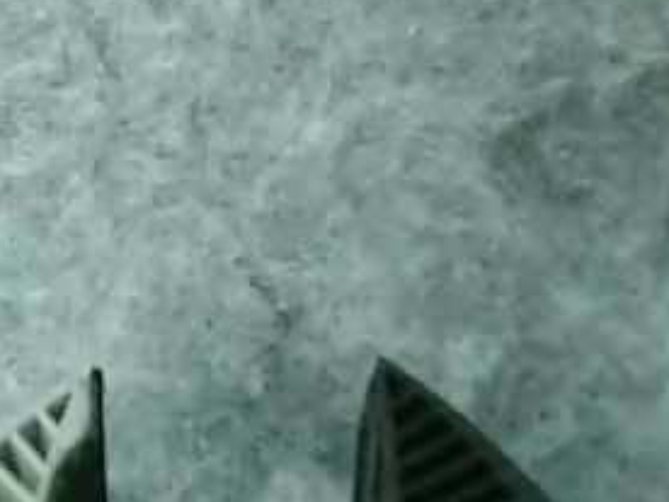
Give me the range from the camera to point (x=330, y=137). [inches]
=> About 5.9 inches.
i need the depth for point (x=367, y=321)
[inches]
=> About 5.6 inches.
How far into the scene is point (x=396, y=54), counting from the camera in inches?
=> About 6.0 inches.
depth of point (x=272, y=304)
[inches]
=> About 5.6 inches.
